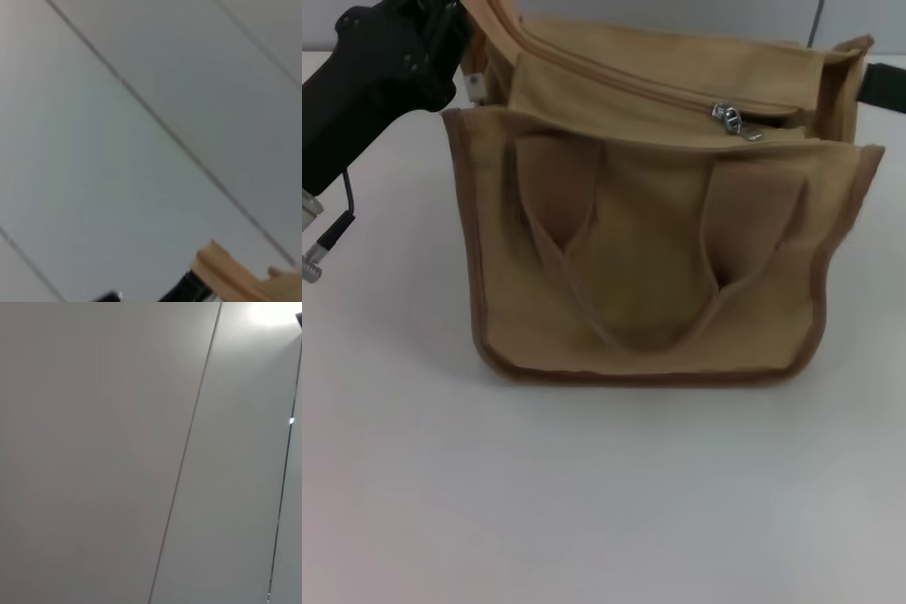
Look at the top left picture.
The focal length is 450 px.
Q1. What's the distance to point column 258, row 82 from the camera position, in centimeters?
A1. 66.4 cm

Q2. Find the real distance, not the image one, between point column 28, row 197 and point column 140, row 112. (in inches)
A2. 11.7 in

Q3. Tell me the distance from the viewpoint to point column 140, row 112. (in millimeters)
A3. 976 mm

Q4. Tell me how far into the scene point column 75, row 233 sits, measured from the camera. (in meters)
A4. 0.886 m

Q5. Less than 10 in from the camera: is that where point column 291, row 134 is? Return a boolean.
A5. False

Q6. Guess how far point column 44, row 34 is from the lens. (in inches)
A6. 38.6 in

